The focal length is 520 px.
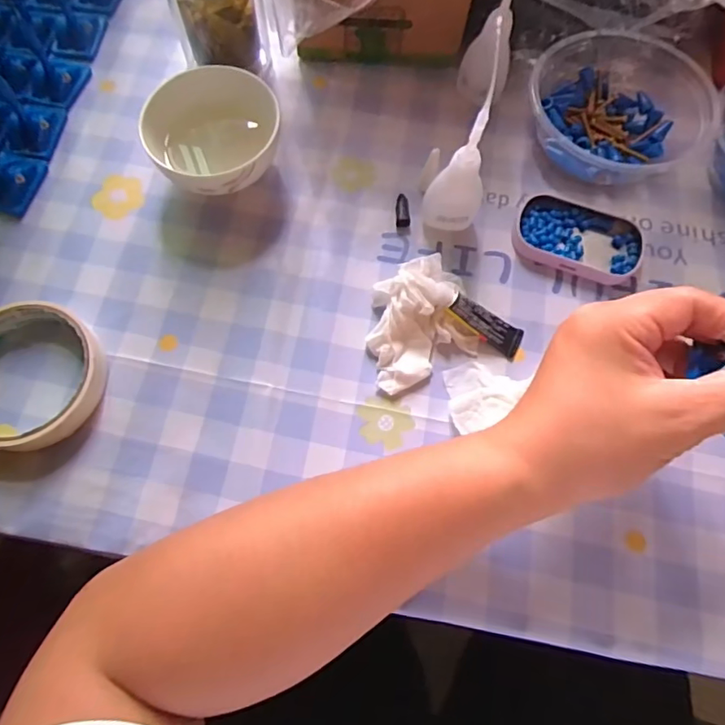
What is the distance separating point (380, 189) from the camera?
0.35 m

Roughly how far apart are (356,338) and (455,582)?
5.73 inches

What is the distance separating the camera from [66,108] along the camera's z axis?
1.179ft

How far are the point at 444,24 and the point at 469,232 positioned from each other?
151mm

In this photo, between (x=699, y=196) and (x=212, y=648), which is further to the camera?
(x=699, y=196)

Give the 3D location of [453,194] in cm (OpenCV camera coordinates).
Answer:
(5.5, -10.3, 31.2)

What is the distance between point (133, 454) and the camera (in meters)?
0.29

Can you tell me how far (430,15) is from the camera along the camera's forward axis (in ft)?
1.14

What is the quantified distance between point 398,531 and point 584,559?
0.419ft

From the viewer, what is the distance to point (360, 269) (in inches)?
13.26

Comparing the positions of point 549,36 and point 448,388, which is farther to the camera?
point 549,36

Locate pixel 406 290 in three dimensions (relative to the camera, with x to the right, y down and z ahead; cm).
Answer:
(2.5, -4.3, 30.7)

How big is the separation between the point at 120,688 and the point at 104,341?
0.18m

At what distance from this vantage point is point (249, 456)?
30.0 centimetres

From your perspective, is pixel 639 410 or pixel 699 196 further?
pixel 699 196

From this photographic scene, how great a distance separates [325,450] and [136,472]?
10.8 centimetres

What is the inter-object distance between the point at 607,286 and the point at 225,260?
0.811ft

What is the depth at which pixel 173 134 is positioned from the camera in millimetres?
309

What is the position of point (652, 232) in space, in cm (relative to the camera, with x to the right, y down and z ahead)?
(19.2, -8.8, 35.4)

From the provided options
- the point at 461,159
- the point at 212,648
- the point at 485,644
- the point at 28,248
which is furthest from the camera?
the point at 485,644

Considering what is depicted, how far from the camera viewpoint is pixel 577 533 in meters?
0.29

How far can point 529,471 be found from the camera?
0.728ft

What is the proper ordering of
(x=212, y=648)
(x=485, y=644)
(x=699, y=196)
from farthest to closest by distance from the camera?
(x=485, y=644) → (x=699, y=196) → (x=212, y=648)
